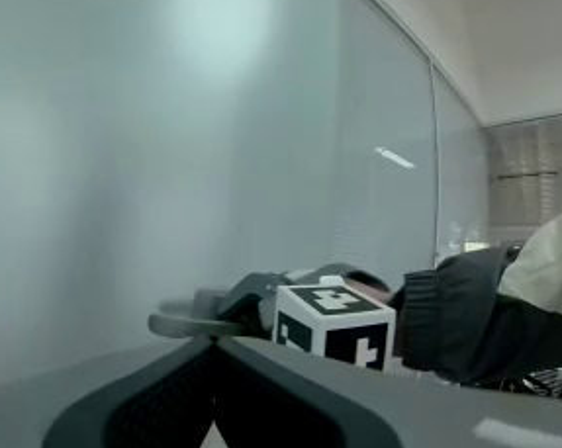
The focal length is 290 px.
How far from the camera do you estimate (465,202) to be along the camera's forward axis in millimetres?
1887

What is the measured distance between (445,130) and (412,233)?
2.564 ft

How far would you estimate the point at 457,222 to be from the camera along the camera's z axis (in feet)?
5.814

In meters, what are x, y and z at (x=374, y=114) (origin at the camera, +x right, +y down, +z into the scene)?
(0.389, -0.431, 1.157)

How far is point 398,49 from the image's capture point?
4.445ft

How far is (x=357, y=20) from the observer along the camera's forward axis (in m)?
1.126

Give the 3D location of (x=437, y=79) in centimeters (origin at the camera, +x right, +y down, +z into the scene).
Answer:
(99.5, -85.5, 166.9)

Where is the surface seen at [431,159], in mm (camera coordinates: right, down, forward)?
(805, -326, 1526)

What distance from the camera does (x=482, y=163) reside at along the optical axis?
2229 millimetres

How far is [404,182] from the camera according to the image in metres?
1.304

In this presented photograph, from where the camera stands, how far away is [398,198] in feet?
4.142

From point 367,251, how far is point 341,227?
0.178m

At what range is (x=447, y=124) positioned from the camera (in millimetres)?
1711

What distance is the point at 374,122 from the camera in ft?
3.780
